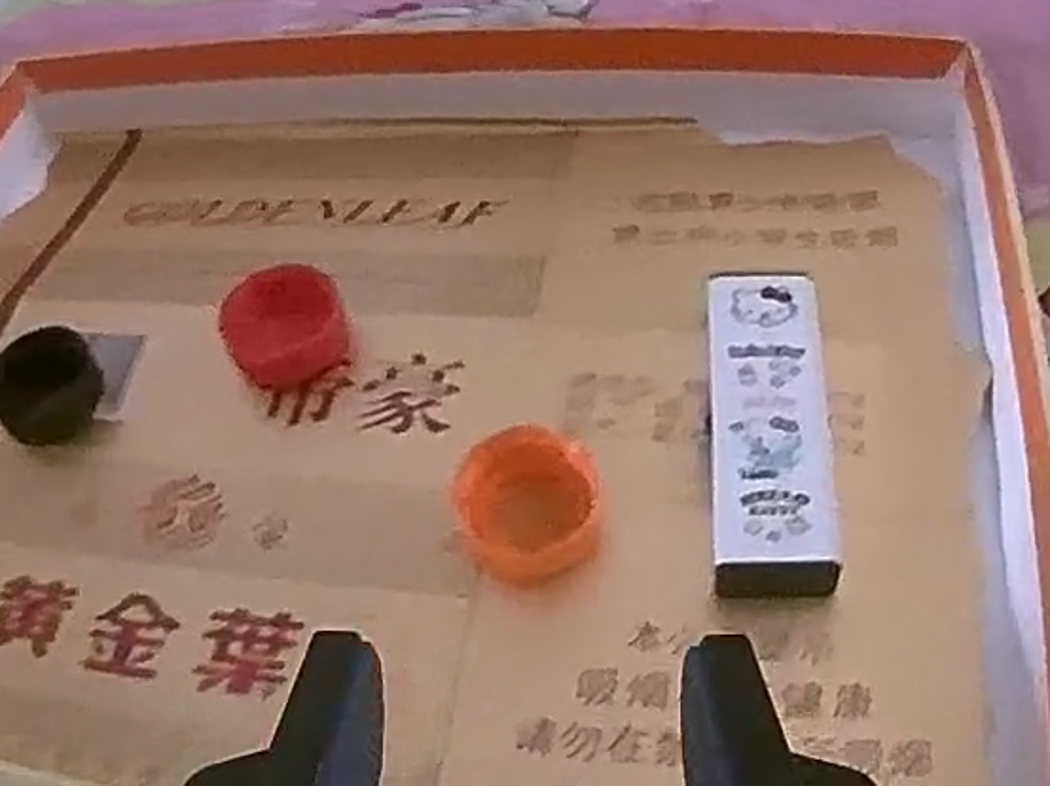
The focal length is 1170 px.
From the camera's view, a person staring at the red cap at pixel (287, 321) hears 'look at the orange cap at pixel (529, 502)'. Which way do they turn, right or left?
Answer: right
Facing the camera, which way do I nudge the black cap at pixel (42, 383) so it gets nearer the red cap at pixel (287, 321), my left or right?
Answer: left
